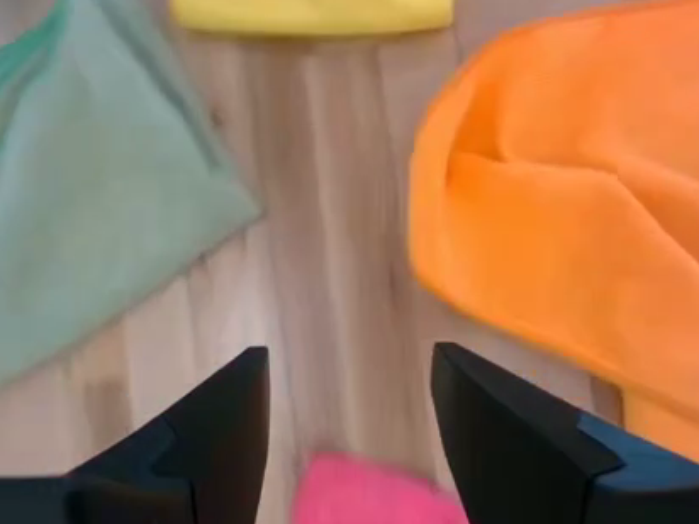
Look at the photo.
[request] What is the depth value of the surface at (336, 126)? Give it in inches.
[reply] The z-distance from the camera to the surface at (336, 126) is 12.8 inches.
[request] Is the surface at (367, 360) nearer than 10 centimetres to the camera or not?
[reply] no
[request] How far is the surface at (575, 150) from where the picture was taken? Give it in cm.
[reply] The estimated depth of the surface at (575, 150) from the camera is 30.4 centimetres.
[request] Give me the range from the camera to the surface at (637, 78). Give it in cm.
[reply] From the lens, the surface at (637, 78) is about 30.9 centimetres away.
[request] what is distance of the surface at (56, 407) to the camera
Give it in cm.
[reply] Along the camera's viewing axis, the surface at (56, 407) is 32.3 centimetres out.
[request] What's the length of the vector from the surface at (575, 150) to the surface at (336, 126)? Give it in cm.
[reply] The surface at (575, 150) and the surface at (336, 126) are 13.1 centimetres apart.
